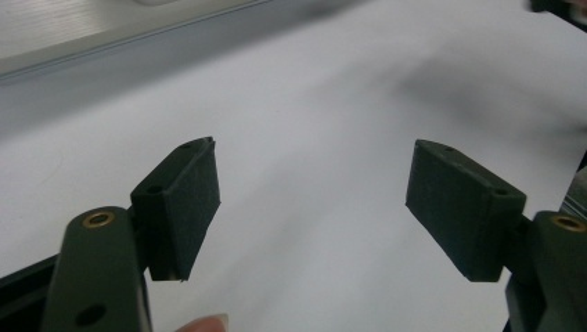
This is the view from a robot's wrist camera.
Q1. camera to pixel (481,296) longer than camera to pixel (94,22)?
A1. No.

Q2. How far off is pixel (483,65) from pixel (363,244)? Reply in plain English.
A2. Around 290 mm, point to point.

Q3. is pixel (483,65) nearer to camera compared to pixel (231,271)
A3. No.

Q4. Which is nearer to us in this shot, pixel (363,244) or pixel (137,60)? Reply in plain English.
A4. Pixel (363,244) is closest.

